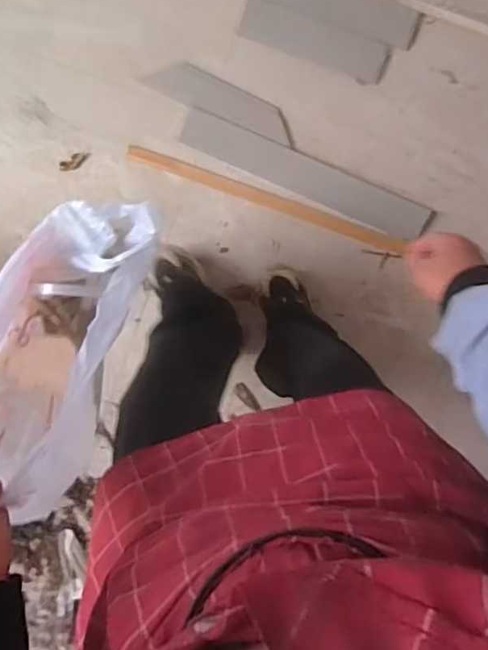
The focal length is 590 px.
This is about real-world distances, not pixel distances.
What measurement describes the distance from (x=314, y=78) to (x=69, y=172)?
50.2 centimetres

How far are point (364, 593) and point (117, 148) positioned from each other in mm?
994

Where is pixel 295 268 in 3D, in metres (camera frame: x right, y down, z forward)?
(0.100, -0.114, 1.155)

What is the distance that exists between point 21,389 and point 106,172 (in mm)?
442

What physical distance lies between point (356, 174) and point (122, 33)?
0.51 m

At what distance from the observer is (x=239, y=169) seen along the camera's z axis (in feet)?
3.59

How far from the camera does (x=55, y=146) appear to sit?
1.08m

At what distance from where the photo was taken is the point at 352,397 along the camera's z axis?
0.66 metres

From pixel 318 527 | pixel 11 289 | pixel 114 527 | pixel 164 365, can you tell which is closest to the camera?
pixel 318 527

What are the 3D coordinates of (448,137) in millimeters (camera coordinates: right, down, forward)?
(391, -361, 1101)

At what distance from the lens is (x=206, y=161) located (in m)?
1.09

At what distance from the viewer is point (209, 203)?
1115 millimetres

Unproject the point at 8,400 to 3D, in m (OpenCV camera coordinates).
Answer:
(-0.336, 0.101, 0.867)

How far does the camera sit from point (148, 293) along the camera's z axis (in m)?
1.15

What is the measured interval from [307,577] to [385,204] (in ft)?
3.18

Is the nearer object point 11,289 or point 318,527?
point 318,527

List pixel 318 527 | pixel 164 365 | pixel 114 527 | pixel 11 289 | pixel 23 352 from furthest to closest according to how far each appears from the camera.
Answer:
pixel 23 352 → pixel 164 365 → pixel 11 289 → pixel 114 527 → pixel 318 527

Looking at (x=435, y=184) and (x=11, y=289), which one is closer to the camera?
(x=11, y=289)

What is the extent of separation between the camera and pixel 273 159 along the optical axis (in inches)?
42.78

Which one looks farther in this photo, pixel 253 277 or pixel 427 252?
pixel 253 277

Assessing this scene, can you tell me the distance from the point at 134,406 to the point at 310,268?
548mm

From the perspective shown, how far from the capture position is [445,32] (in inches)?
40.49

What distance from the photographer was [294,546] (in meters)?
0.41
